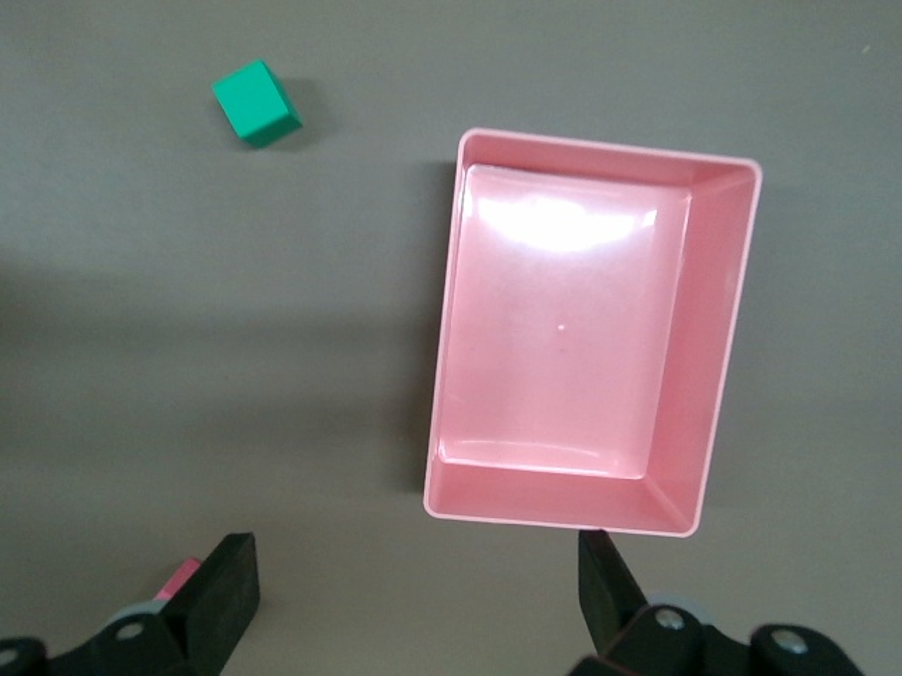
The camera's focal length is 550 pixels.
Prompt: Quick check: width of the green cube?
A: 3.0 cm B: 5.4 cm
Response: B: 5.4 cm

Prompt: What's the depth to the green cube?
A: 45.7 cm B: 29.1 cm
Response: A: 45.7 cm

